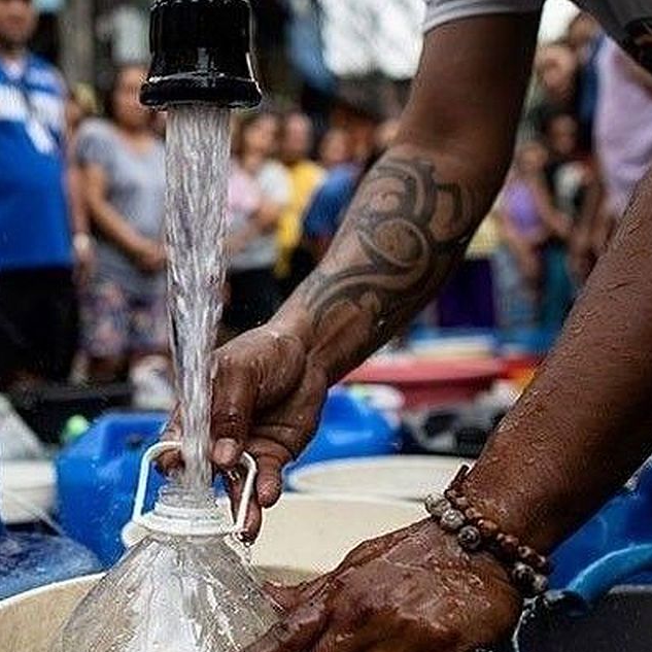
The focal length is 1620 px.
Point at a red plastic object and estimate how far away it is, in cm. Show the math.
Pixel: (432, 377)
Opposite edges: (347, 375), (501, 375)
Apparent span = 501 - 347 = 154 px
True span ~ 25.4 cm
Depth = focal length * true span / apparent span = 1620 * 25.4 / 154 = 267.2 cm
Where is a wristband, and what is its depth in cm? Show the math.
Pixel: (488, 539)
Opposite edges: (433, 494), (547, 588)
Apparent span = sqrt((547 - 433)**2 + (588 - 494)**2) = 148 px
True span ~ 9.1 cm
Depth = focal length * true span / apparent span = 1620 * 9.1 / 148 = 99.6 cm
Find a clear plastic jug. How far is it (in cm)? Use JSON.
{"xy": [165, 618], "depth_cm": 106.4}
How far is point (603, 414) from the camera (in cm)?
98.8
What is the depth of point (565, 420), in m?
0.994
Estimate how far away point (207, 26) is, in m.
1.025
